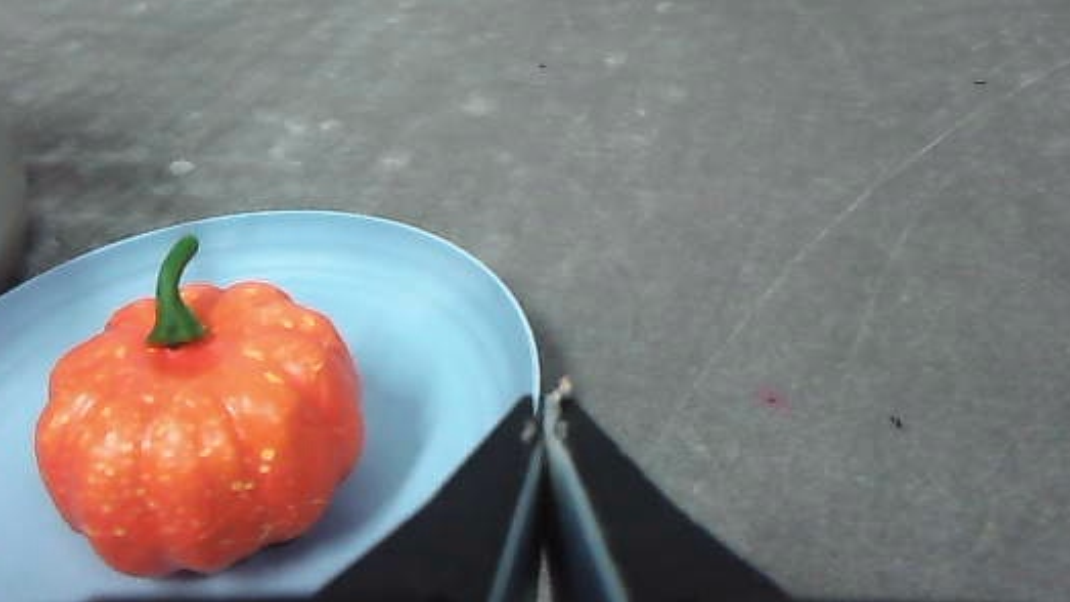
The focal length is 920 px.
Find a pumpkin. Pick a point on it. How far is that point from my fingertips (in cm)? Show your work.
Where the fingertips would meet: at (545, 419), depth ≈ 13.4 cm
Pumpkin: at (199, 431), depth ≈ 22.2 cm
Ahead = object depth - fingertip depth = 22.2 - 13.4 = 8.8 cm
Right of the fingertips ≈ -8.3 cm
Down from the fingertips ≈ 2.0 cm
Straight-line distance = √(ahead² + right² + down²) = √(8.8² + (-8.3)² + 2.0²) = 12.3 cm
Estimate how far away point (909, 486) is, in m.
0.264
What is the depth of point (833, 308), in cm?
32.8
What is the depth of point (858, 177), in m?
0.397
